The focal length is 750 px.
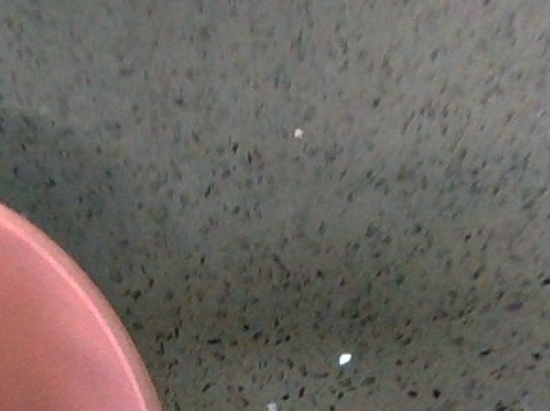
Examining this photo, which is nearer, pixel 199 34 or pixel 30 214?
pixel 30 214

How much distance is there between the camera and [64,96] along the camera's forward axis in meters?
0.208

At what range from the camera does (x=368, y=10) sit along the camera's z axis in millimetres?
224

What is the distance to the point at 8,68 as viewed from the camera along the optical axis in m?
0.209

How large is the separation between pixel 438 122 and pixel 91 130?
0.097 m

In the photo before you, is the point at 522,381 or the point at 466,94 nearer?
the point at 522,381

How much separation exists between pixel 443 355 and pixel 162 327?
2.78 inches

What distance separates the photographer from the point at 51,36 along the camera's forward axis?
213 millimetres

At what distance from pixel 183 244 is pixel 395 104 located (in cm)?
7.2

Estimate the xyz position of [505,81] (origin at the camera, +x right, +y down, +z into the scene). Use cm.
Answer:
(6.6, -3.6, 22.0)

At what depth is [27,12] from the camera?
0.706 feet

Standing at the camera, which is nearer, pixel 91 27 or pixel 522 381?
pixel 522 381

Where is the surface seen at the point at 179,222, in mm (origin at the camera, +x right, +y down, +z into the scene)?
(-26, 4, 199)

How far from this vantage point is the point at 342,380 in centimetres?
19.0

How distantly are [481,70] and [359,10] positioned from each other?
0.039m

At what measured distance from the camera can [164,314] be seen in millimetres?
191

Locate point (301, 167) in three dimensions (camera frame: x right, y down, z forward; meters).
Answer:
(0.007, -0.011, 0.207)

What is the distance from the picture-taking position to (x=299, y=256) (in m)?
0.199

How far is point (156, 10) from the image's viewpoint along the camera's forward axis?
219 millimetres

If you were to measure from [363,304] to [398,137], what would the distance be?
1.90 inches
